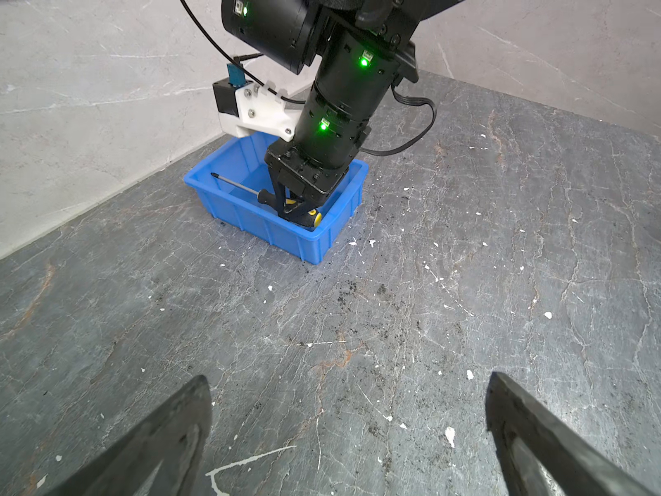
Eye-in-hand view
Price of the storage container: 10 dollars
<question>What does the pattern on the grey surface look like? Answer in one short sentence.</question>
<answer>It has a mottled, marble-like pattern with thin, crack-like veins.</answer>
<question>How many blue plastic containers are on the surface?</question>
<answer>Just one.</answer>
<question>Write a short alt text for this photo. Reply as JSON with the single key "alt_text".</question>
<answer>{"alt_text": "A black robot arm reaches into a blue plastic container holding a screwdriver on a grey surface."}</answer>
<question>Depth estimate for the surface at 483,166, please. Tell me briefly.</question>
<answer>That's 438 mm.</answer>
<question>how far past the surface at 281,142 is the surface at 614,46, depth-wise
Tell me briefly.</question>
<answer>Depth difference is 222 mm.</answer>
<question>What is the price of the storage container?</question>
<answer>10 dollars</answer>
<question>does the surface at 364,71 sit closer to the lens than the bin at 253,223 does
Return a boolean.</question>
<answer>True</answer>
